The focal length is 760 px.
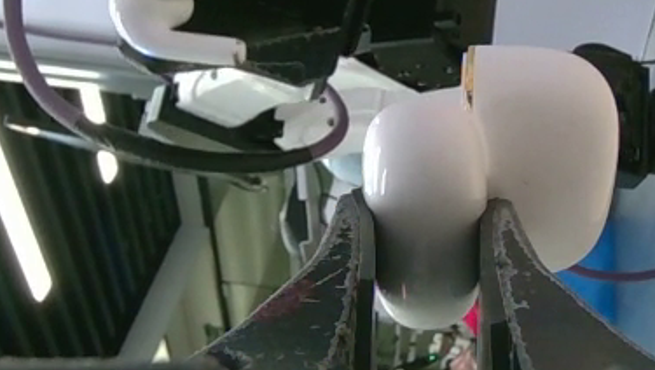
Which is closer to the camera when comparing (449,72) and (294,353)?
(294,353)

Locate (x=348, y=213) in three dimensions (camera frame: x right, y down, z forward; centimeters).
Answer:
(0.4, 0.5, 13.3)

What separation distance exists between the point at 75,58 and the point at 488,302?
958 mm

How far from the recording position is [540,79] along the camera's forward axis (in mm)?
133

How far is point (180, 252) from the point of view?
4750 millimetres

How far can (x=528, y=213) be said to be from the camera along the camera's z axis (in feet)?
0.421

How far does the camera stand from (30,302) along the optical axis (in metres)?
3.926

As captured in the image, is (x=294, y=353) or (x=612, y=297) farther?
(x=612, y=297)

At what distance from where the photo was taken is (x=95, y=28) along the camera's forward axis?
0.967 metres

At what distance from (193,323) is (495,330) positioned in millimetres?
4788

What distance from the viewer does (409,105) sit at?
0.133 m

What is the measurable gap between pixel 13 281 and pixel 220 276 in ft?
4.512

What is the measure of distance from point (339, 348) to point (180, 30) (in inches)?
4.71

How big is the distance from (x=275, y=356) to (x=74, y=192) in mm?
4069

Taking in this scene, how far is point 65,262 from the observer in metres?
4.034

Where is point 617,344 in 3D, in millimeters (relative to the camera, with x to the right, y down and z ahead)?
(31, 17, 78)

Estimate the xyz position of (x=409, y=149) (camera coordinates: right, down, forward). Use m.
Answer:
(0.014, -0.006, 0.126)

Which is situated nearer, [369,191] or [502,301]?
[502,301]

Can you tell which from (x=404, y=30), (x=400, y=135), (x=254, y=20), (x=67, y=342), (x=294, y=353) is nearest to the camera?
(x=294, y=353)

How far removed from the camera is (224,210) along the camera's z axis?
4669 mm

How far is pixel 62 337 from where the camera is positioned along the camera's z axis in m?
4.187

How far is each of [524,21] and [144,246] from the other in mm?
4032

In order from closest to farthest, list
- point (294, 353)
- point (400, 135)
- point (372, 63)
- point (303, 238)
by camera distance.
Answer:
point (294, 353)
point (400, 135)
point (372, 63)
point (303, 238)
